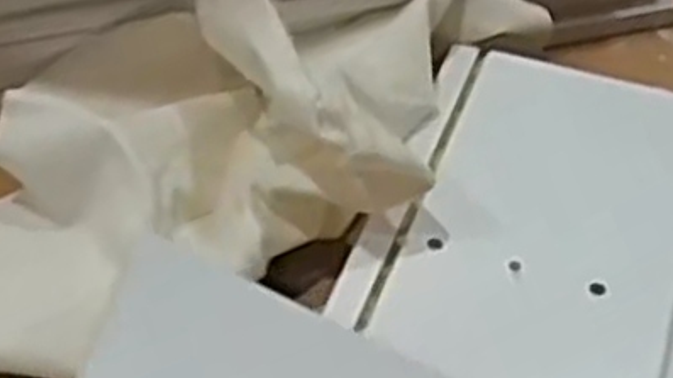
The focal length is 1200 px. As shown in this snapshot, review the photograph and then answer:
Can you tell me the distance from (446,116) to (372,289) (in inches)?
4.10

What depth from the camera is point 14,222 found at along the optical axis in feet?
1.627

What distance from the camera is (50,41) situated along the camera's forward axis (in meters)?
0.529

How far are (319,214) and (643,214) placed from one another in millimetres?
129

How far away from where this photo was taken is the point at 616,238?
47.0 cm

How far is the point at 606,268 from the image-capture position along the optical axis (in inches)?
18.06

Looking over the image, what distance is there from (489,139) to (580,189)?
4.5cm

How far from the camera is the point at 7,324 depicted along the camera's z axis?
447mm

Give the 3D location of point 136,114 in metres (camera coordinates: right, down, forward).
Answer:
(-0.082, -0.031, 0.492)

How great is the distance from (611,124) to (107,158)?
21.3 cm

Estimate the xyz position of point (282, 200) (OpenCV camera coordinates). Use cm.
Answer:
(-2.1, 0.5, 46.5)

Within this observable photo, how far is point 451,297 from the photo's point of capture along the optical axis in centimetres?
45.0

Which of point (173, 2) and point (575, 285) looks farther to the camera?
point (173, 2)

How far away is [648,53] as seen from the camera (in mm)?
589

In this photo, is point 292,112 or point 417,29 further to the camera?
point 417,29

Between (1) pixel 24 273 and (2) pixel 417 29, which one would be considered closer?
(1) pixel 24 273

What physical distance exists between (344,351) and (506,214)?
11.4cm

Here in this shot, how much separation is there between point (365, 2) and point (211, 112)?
0.091 meters

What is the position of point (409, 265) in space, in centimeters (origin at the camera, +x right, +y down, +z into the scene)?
(2.8, 2.9, 46.1)

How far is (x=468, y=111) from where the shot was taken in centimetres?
52.2

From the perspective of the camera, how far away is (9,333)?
1.456 ft
